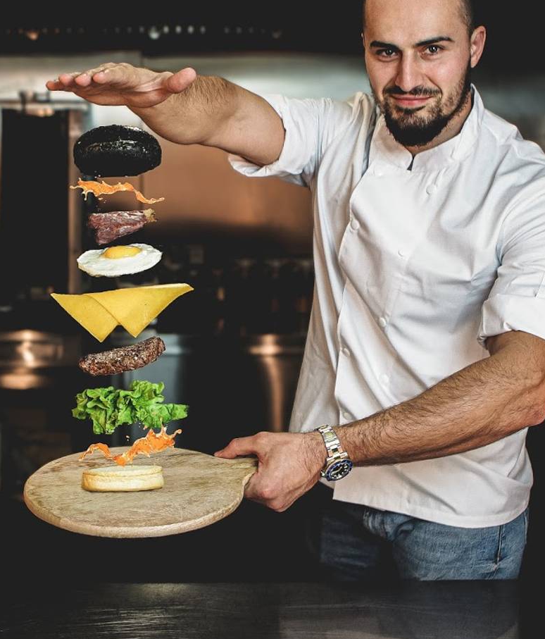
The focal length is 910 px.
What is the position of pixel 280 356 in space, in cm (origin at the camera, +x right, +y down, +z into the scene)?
(3, 16, 381)

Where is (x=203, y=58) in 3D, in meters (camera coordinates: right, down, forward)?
(-0.32, -1.22, 4.24)

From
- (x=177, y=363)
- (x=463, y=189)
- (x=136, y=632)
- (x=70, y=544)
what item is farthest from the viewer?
(x=177, y=363)

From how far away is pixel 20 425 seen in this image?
12.7ft

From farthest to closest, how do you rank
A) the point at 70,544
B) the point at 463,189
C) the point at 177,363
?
the point at 177,363
the point at 70,544
the point at 463,189

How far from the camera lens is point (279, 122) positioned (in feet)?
6.65

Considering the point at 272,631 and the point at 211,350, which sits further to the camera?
the point at 211,350

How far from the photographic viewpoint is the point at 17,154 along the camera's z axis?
161 inches

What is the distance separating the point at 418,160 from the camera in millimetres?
1964

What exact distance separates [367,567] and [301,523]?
4.31ft

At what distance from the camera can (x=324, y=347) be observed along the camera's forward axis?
6.97ft

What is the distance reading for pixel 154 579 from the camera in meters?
2.57

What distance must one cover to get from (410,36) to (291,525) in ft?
6.76

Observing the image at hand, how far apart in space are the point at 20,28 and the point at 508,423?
9.96ft

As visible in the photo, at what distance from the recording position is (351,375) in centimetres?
202

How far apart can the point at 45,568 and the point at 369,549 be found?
0.74m

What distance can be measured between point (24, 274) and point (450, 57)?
2.79 m

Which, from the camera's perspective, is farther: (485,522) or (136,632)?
(485,522)

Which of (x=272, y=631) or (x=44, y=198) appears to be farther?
(x=44, y=198)

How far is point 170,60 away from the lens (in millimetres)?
4201

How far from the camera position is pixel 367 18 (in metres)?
1.84

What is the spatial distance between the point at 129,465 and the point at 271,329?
2.36 m

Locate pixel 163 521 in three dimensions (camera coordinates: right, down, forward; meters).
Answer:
(-0.17, 0.31, 1.41)
